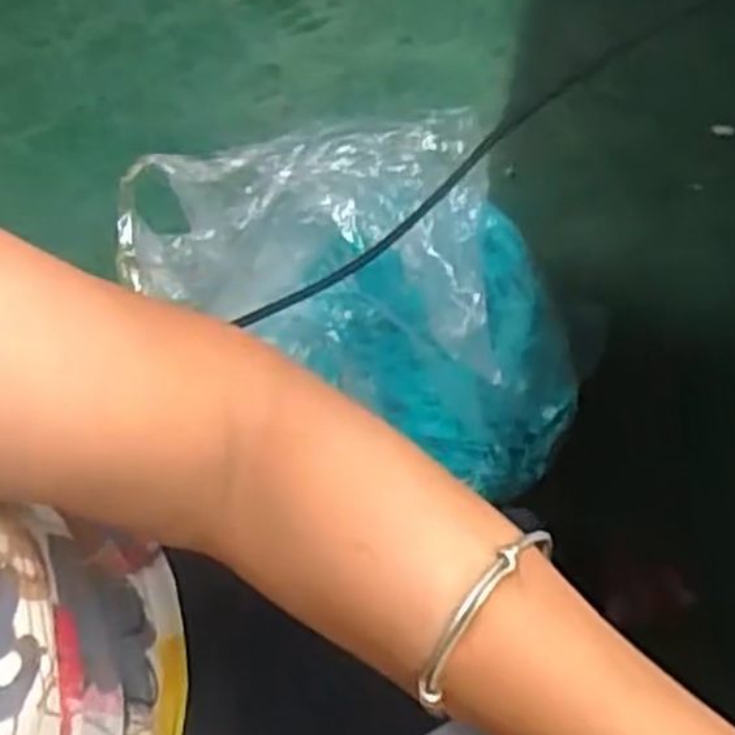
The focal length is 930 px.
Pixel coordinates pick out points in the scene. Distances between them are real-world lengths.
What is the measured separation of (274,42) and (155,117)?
0.199 metres

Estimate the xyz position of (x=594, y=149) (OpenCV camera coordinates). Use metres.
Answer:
(0.292, -0.285, 1.186)

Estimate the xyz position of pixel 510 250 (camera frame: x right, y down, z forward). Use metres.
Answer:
(0.142, -0.120, 0.929)

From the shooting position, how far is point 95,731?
37.0 centimetres

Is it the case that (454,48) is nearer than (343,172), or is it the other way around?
(343,172)

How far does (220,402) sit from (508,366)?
605 mm

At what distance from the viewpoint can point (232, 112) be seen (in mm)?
1263

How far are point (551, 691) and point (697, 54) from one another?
1.149 meters

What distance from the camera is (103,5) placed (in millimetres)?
1286

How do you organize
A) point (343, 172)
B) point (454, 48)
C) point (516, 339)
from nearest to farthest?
point (343, 172) → point (516, 339) → point (454, 48)

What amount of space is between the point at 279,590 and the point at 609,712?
11.1 centimetres

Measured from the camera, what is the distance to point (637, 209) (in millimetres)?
1166

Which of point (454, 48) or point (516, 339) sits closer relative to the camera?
point (516, 339)

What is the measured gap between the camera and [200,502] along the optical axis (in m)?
0.300

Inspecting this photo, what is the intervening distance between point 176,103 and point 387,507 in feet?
3.632

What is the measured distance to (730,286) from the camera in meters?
1.017

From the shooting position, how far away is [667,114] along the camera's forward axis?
47.43 inches

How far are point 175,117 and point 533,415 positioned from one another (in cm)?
70.4

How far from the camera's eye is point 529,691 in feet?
0.920

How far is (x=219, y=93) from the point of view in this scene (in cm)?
127.4

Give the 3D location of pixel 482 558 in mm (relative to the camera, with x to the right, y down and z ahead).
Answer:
(35, 57, 296)

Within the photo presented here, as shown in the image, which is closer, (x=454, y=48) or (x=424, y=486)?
(x=424, y=486)

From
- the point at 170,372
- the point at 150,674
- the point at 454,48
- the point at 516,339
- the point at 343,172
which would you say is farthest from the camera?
the point at 454,48
